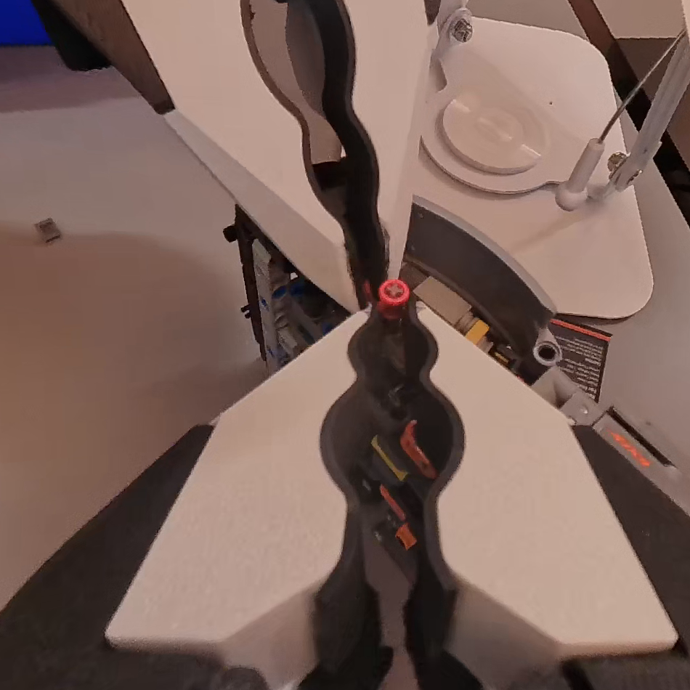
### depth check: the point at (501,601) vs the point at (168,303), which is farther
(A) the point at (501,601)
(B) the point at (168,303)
(B) the point at (168,303)

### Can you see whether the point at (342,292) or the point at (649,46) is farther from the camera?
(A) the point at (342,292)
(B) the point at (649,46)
(B) the point at (649,46)

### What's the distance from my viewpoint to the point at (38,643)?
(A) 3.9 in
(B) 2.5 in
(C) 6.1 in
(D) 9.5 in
(B) 2.5 in

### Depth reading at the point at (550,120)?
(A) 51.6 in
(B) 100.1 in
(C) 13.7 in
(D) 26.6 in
(C) 13.7 in

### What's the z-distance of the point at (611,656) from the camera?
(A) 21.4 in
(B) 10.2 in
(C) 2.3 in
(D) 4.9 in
(C) 2.3 in

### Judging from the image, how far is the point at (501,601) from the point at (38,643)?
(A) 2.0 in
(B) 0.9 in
(A) 2.0 in

